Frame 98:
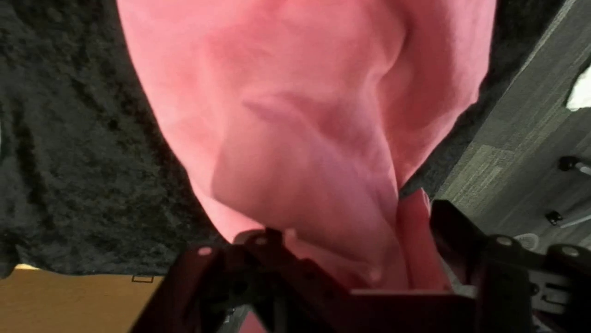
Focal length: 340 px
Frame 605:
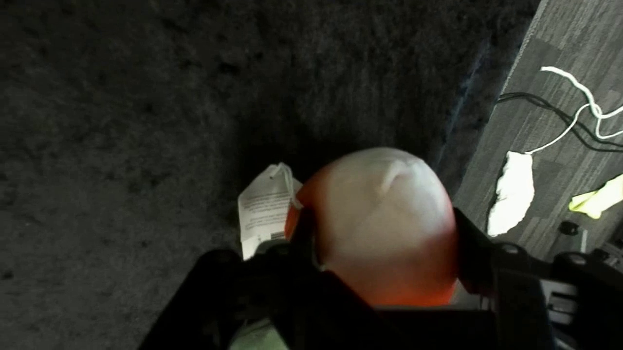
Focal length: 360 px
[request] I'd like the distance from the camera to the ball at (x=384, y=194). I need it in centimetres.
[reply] It's roughly 15.1 cm from the lens.
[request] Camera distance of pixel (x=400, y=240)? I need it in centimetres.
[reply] Approximately 14.7 cm.
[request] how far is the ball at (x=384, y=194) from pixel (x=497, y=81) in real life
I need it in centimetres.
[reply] Straight line: 10.0 cm.
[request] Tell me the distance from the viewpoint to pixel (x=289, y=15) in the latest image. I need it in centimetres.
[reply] The depth is 14.6 cm.
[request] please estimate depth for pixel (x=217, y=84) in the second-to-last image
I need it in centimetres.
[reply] The depth is 12.4 cm.
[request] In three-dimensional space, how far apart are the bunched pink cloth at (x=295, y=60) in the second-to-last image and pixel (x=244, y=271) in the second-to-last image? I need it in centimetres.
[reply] About 7.6 cm, straight-line.
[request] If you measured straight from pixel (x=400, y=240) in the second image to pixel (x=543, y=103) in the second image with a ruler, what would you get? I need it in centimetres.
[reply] I'd say 147.9 cm.
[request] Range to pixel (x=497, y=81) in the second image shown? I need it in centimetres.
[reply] About 19.3 cm.
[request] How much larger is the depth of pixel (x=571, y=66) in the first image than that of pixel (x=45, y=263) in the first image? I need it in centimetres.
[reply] Something like 94.5 cm.
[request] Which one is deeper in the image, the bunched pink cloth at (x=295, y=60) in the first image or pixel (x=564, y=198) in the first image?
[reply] That's pixel (x=564, y=198) in the first image.
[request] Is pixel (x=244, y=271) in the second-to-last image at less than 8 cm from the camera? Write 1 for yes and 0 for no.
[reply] 0
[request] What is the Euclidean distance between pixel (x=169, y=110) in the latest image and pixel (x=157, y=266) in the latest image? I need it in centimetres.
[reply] Just about 8.3 cm.
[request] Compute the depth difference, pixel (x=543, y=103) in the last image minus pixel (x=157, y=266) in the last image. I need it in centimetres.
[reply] by 115.3 cm
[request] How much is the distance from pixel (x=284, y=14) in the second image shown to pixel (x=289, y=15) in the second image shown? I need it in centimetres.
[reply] The distance is about 0.2 cm.
